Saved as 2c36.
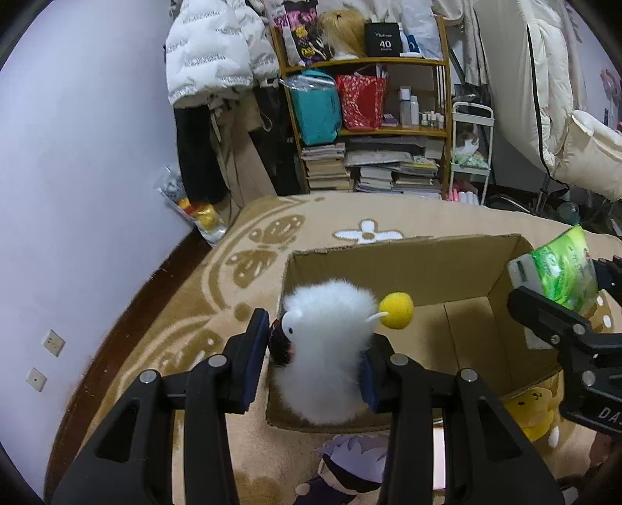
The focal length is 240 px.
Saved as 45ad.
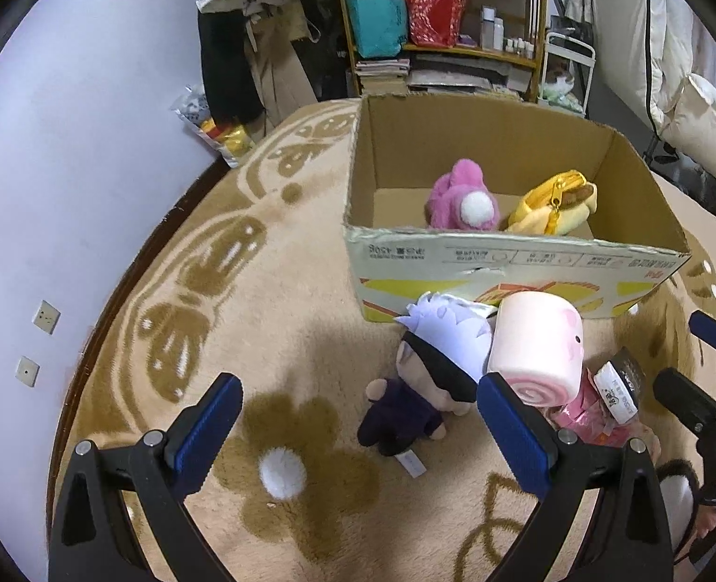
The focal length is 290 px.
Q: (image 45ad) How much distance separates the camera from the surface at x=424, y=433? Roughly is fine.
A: approximately 174 millimeters
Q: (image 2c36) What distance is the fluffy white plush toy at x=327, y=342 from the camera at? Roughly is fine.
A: approximately 79 millimeters
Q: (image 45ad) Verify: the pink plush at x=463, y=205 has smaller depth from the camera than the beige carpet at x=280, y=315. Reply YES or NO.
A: YES
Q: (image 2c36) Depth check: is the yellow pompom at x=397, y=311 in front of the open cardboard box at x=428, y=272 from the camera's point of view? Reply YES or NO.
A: YES
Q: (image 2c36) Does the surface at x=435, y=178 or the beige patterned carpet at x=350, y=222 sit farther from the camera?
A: the surface at x=435, y=178
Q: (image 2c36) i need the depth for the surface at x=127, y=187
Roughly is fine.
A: approximately 796 millimeters
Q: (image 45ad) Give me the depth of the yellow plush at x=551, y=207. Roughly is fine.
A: approximately 175 millimeters
